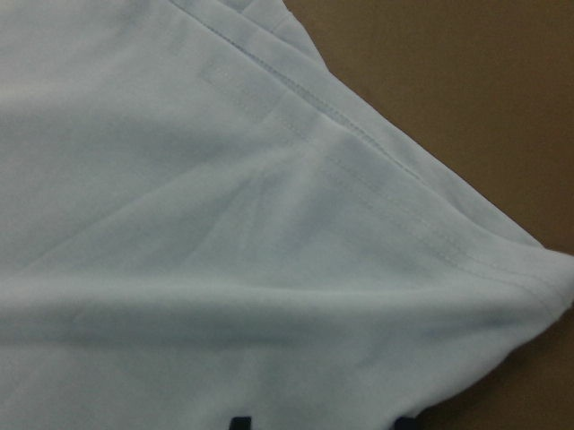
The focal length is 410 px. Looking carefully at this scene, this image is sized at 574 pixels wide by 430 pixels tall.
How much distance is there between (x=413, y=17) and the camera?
19.1 centimetres

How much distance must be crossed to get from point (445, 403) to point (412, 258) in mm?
55

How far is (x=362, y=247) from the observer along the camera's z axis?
0.170 m

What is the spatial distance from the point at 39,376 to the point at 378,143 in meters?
0.178

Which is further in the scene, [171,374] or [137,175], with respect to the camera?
[137,175]

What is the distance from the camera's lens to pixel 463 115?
17.7 cm

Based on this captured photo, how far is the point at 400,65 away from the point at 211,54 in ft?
0.295

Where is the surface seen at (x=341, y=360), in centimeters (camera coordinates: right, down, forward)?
(2.1, 5.8, 16.2)

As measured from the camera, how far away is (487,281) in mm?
160

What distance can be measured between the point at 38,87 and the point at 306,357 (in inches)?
7.47

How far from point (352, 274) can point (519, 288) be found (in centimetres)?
6.3

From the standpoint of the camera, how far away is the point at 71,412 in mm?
173

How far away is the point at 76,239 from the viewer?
0.627ft

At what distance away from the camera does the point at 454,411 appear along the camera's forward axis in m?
0.152

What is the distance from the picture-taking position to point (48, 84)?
213 millimetres

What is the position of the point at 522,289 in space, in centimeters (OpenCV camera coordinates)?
(8.9, 2.9, 15.8)

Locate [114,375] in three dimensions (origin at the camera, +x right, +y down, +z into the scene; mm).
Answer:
(-73, 68, 174)

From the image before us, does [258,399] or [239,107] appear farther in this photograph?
[239,107]

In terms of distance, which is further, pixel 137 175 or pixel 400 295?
pixel 137 175

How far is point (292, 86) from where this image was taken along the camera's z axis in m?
0.191

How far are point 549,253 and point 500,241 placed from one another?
0.018m
